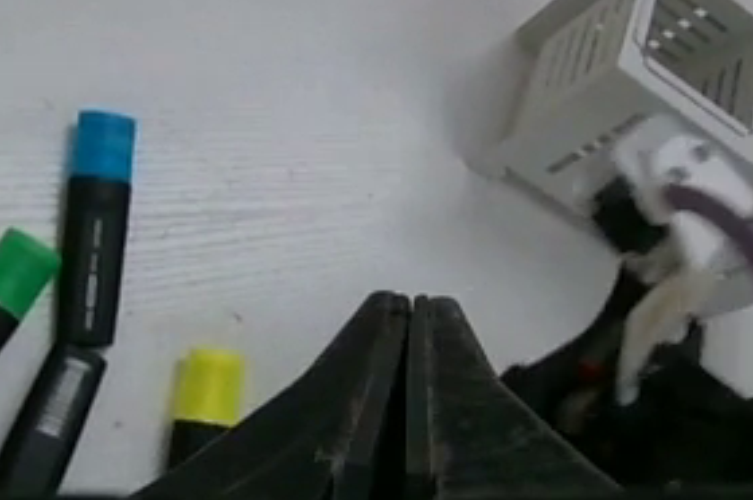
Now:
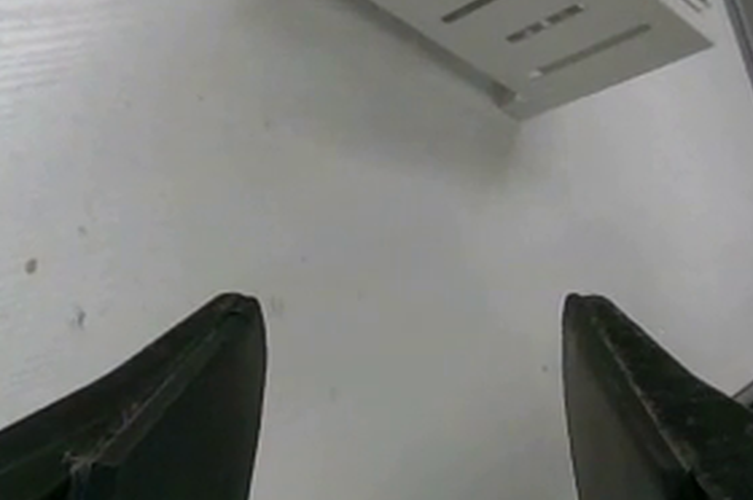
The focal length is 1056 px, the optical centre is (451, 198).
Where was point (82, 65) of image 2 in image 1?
[327, 254]
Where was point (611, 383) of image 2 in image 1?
on the gripper
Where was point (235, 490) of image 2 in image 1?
on the gripper
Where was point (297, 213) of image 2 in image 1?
hidden
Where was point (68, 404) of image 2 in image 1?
on the gripper
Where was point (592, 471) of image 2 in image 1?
on the gripper
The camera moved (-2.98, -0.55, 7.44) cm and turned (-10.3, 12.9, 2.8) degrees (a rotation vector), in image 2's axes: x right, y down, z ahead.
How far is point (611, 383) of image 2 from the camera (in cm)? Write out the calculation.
Match in image 1: it moves with the camera, so can't triangulate
Estimated depth: about 10.6 cm
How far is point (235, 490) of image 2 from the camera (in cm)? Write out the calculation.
Match in image 1: it moves with the camera, so can't triangulate
Estimated depth: about 12.9 cm
